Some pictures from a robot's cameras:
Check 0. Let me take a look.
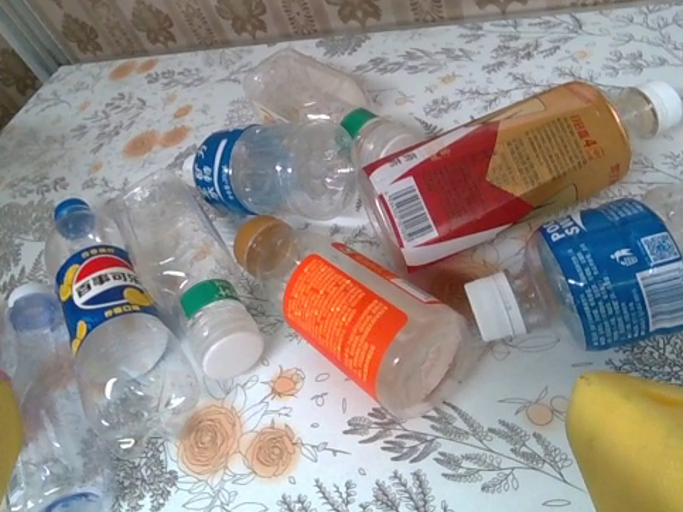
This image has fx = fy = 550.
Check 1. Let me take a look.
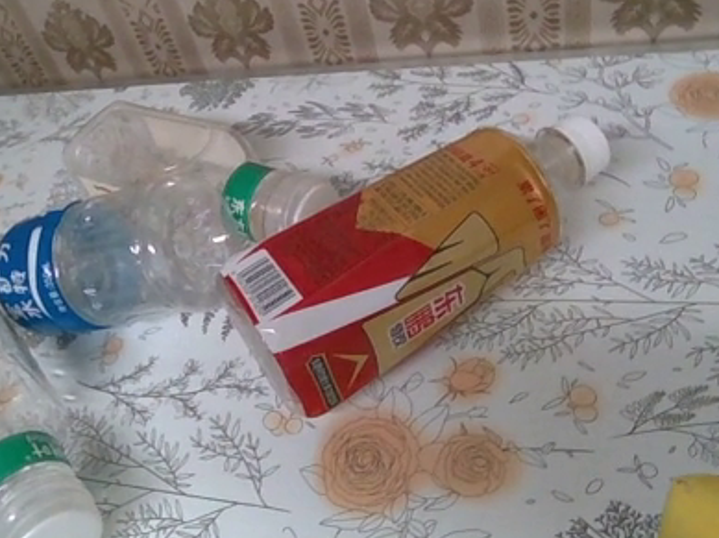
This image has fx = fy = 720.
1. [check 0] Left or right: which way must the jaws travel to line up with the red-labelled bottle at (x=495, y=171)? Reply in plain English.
Measured against the claw, the red-labelled bottle at (x=495, y=171) lies right.
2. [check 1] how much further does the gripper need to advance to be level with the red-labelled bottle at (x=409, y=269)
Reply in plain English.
In the gripper's forward direction, the gap from the tips to the red-labelled bottle at (x=409, y=269) measures 183 mm.
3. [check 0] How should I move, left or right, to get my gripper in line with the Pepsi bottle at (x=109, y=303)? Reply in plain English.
To reach the Pepsi bottle at (x=109, y=303), the hand has to go left.
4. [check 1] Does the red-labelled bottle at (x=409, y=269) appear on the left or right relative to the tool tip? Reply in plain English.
With respect to the fingers, the red-labelled bottle at (x=409, y=269) is located on the right.
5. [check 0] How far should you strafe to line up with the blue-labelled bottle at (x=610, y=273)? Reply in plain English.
The side-to-side move that centers the gripper on the blue-labelled bottle at (x=610, y=273) is 138 mm to the right.
